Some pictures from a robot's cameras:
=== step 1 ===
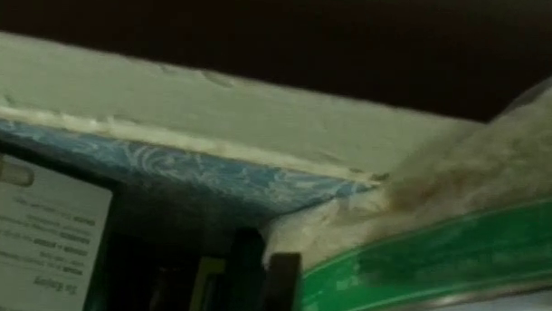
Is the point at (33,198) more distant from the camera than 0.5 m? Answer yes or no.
no
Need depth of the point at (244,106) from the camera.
Somewhere near 0.178 m.
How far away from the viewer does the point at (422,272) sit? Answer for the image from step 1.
About 0.155 m from the camera.
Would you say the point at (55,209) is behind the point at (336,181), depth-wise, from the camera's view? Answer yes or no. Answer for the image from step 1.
yes
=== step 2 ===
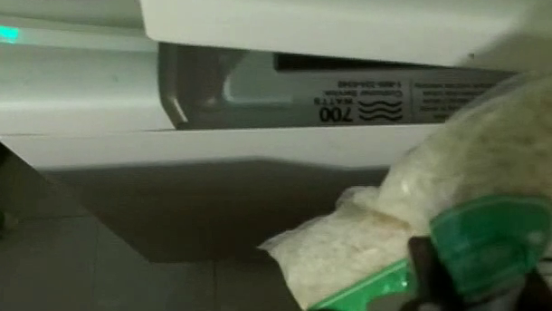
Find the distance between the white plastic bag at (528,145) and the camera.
About 0.140 m from the camera.
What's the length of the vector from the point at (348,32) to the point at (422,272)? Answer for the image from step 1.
0.165 m or so.
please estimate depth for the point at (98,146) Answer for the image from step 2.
0.305 m.
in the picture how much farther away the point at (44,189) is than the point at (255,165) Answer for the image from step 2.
Roughly 0.283 m.
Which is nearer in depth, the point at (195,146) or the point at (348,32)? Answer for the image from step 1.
the point at (195,146)
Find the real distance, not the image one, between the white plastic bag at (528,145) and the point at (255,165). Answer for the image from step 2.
About 0.196 m apart.
